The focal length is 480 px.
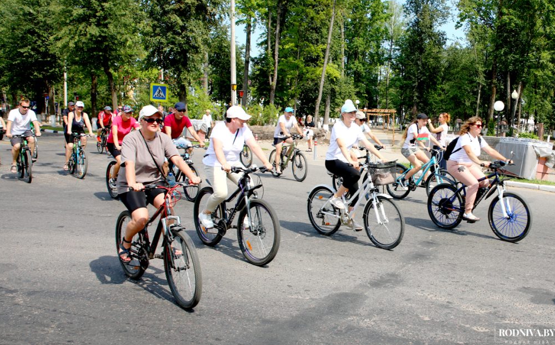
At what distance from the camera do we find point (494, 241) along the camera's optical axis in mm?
7290

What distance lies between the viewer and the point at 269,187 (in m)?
12.1

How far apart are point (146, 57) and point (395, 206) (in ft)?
90.3

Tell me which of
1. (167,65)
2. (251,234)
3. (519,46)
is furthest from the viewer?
(519,46)

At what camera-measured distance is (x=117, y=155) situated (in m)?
9.97

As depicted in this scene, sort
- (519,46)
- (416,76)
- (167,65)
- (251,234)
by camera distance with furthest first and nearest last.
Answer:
(416,76) → (519,46) → (167,65) → (251,234)

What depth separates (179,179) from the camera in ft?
32.6

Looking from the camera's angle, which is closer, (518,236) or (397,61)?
(518,236)

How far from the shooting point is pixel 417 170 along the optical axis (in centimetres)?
1051

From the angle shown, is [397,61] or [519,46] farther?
[397,61]

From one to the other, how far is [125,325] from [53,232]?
373 cm

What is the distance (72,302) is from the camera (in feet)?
15.1

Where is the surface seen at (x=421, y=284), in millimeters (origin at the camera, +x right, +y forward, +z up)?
(1577, 5309, -1236)

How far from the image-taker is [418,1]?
64.1 m

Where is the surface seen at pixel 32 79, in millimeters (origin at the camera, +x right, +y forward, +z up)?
(-23288, 46104, 8852)

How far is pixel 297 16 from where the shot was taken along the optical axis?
43197 mm

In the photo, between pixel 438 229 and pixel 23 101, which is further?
pixel 23 101

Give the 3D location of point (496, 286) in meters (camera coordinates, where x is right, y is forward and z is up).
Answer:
(2.40, 5.29, -1.25)

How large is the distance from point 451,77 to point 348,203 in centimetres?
6187

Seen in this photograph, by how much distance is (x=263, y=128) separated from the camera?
28163 millimetres

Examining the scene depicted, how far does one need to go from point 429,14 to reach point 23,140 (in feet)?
199

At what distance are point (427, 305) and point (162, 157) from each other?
10.0ft

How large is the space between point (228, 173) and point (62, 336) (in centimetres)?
314
